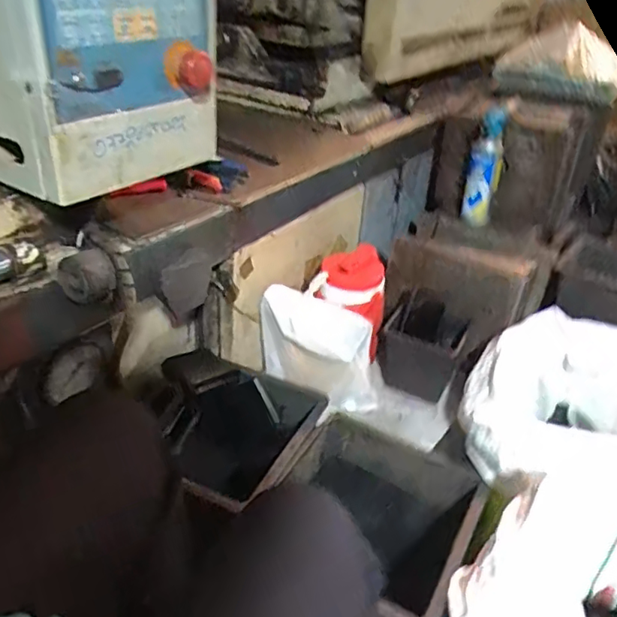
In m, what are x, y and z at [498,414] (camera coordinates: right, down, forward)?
(0.274, 0.153, 0.838)

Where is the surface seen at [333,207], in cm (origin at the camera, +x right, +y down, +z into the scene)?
(4.6, -18.5, 106.6)

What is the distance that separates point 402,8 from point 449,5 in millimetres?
170

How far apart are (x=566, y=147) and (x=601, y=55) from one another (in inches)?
16.57

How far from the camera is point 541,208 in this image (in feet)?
4.319

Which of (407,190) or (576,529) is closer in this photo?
(576,529)

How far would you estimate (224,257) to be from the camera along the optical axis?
34.07 inches

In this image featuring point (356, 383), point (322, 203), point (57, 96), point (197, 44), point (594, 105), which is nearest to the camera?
point (57, 96)

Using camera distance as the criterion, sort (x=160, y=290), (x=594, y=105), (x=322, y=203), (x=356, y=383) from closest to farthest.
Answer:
(x=160, y=290) → (x=356, y=383) → (x=322, y=203) → (x=594, y=105)

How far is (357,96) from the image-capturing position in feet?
4.128

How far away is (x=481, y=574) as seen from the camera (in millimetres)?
635

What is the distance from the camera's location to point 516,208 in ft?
4.377

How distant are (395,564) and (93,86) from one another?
0.736m

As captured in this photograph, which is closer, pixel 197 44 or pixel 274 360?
pixel 197 44

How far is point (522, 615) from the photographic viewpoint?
1.985ft

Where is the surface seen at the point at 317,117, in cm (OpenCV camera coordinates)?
(1.7, -38.2, 116.4)

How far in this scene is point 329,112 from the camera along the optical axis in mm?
1182

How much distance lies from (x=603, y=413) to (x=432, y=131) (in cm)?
68.3

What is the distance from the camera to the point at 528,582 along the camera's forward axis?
0.623 m

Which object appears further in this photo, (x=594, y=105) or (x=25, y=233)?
(x=594, y=105)

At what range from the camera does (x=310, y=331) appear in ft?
3.027

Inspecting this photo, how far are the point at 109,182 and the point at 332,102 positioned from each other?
2.343 ft

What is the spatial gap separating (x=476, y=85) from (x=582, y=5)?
95.9cm
